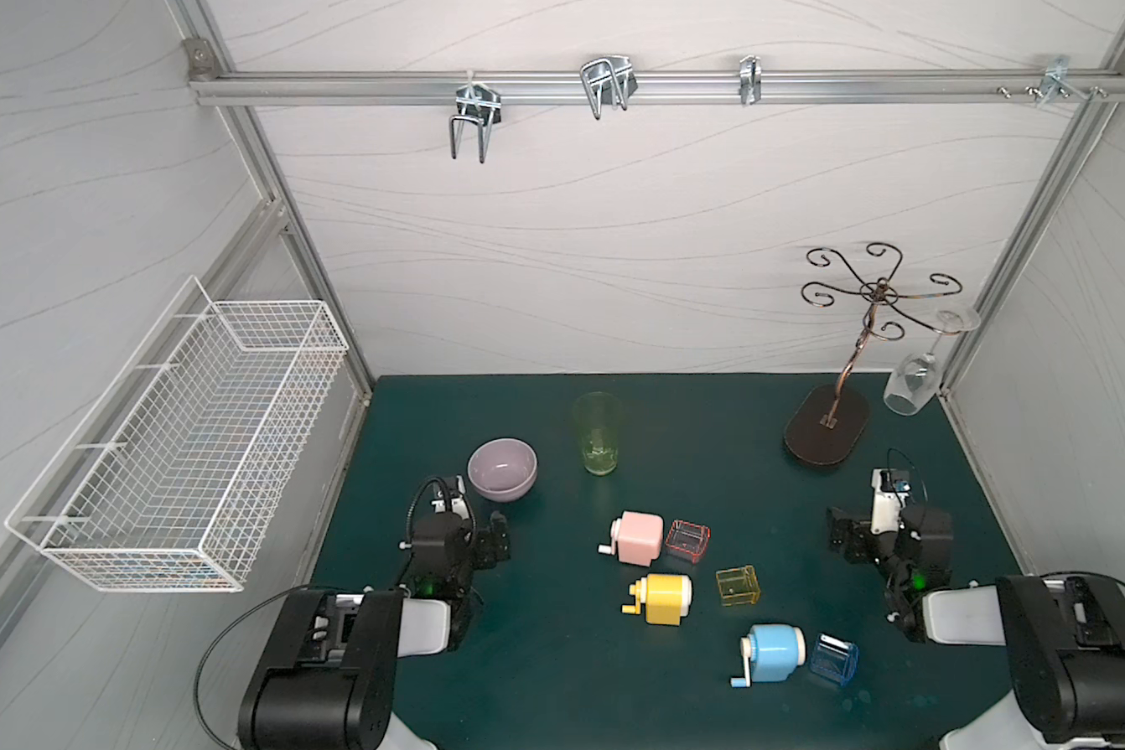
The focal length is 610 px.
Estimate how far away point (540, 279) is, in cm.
112.3
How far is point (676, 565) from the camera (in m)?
0.992
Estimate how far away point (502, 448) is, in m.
1.035
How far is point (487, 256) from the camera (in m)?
1.093
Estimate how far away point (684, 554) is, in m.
0.993
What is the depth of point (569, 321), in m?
1.195
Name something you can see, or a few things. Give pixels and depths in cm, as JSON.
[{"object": "yellow transparent tray", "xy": [743, 582], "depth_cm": 96.6}, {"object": "white wire basket", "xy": [217, 411], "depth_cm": 75.6}, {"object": "copper glass holder stand", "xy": [831, 421], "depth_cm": 114.4}, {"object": "green glass tumbler", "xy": [599, 433], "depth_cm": 101.5}, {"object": "lilac ceramic bowl", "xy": [504, 468], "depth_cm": 104.7}, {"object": "red transparent tray", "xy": [690, 545], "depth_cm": 99.5}]
